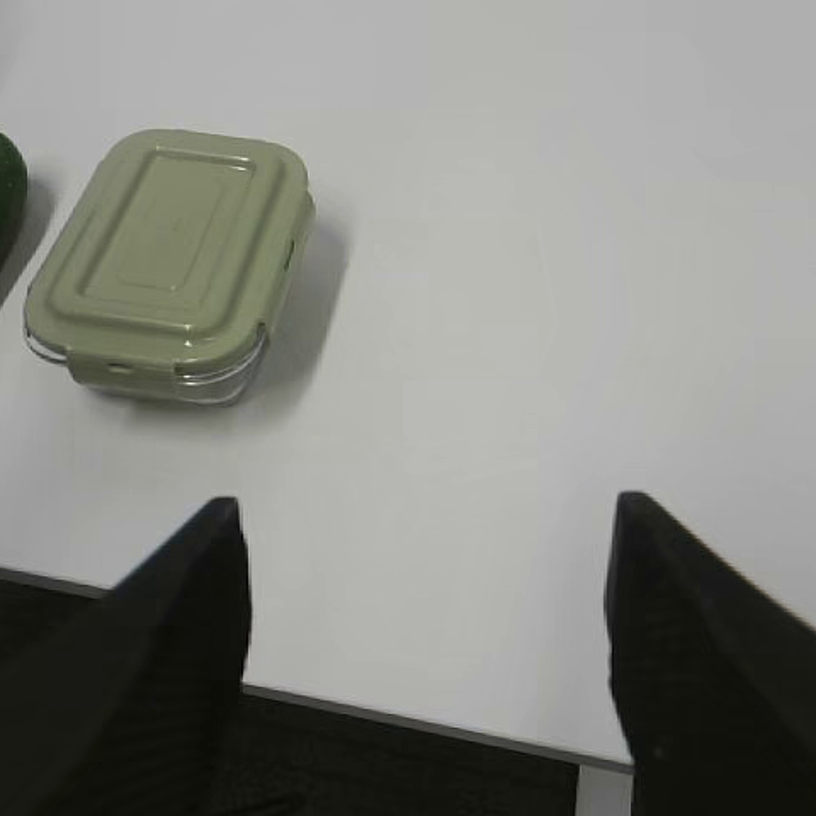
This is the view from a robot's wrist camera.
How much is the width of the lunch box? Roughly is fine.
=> 11cm
